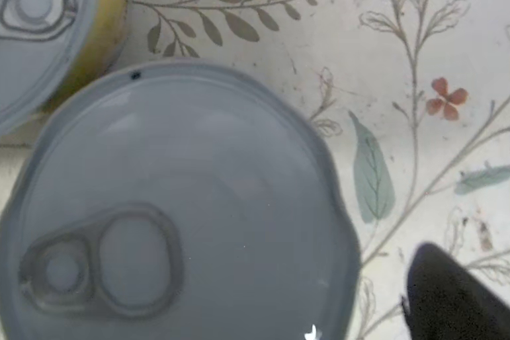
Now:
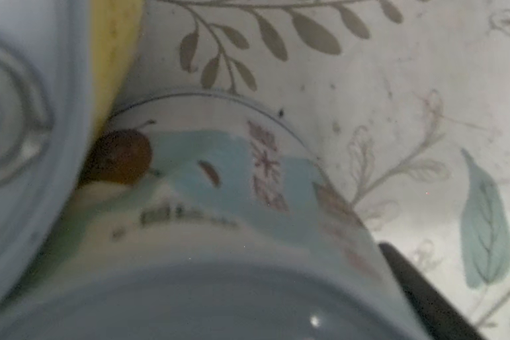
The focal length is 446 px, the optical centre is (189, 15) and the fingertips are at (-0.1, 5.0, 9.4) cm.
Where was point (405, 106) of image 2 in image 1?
[306, 79]
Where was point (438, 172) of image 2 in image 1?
[333, 129]
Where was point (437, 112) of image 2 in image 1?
[329, 84]
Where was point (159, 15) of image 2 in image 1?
[135, 13]
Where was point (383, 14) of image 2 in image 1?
[286, 13]
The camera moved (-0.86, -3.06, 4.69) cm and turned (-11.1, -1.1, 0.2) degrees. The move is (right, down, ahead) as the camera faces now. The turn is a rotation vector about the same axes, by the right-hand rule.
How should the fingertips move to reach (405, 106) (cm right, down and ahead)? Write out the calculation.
Same point in image 1: (306, 79)
Lens distortion: small
With the camera's turn undone = (306, 79) rotated by (11.1, 1.1, -0.2) degrees = (314, -8)
Shift in y = -8 - 106 = -114 px
Pixels from centre = -8 - 15 = -23 px
Depth = (focal length · move down - pixels from centre · move ahead) / shift = (446 · (-3.06) - (-23) · 4.69) / (-114) = (-1364.76 - (-107.87)) / (-114) = -1256.89 / (-114) = 11.0 cm
Right of the camera ≈ 5.4 cm
Down from the camera ≈ 2.1 cm
From the fingertips = (right, down, depth) - fingertips = (5.4, 2.1, 11.0) - (-0.1, 5.0, 9.4) = (5.5, -2.9, 1.6) cm
If I closed now, would that point be between the fingertips? no
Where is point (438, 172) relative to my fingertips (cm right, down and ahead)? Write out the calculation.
Same point in image 1: (333, 129)
Lens distortion: small
With the camera's turn undone = (333, 129) rotated by (11.1, 1.1, -0.2) degrees = (338, 40)
Shift in y = 40 - 172 = -132 px
Pixels from centre = 40 - 15 = 25 px
Depth = (focal length · move down - pixels from centre · move ahead) / shift = (446 · (-3.06) - 25 · 4.69) / (-132) = (-1364.76 - 117.25) / (-132) = -1482.01 / (-132) = 11.2 cm
Right of the camera ≈ 6.3 cm
Down from the camera ≈ 3.7 cm
From the fingertips = (right, down, depth) - fingertips = (6.3, 3.7, 11.2) - (-0.1, 5.0, 9.4) = (6.4, -1.3, 1.8) cm
If I closed now, would that point be between the fingertips? no
